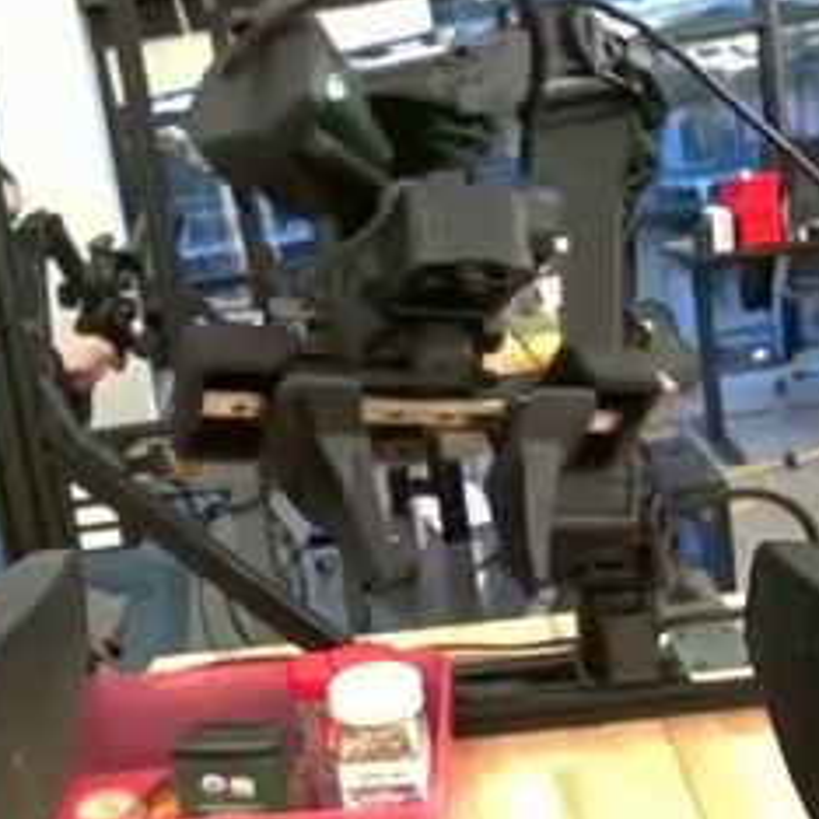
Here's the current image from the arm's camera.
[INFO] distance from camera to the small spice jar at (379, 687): 22 in
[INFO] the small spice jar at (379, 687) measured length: 3 in
